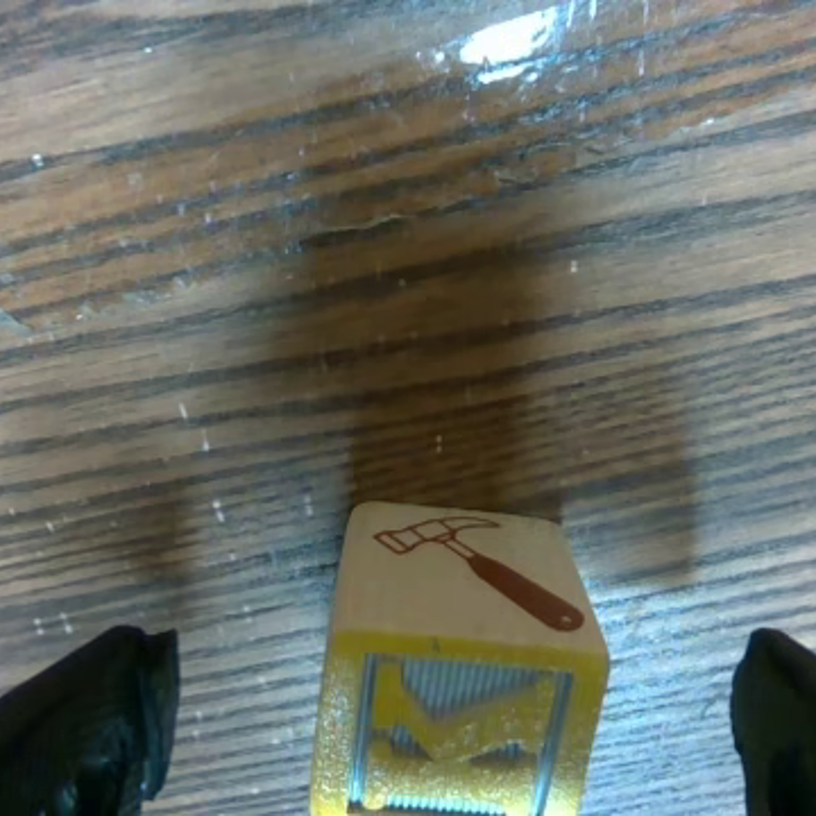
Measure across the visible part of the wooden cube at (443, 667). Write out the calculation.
Physical size ≈ 2.9 cm
Edges: (328, 656), (603, 683)
Size in the image = √((603 - 328)² + (683 - 656)²) = 276 px
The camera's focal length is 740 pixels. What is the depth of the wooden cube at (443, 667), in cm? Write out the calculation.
Depth = focal length · physical size / size in the image = 740 · 2.9 / 276 = 7.8 cm
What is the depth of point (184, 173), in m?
0.091
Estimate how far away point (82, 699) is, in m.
0.080
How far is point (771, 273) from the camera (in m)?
0.095
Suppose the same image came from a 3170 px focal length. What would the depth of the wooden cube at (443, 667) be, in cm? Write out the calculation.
Depth = focal length · physical size / size in the image = 3170 · 2.9 / 276 = 33.3 cm
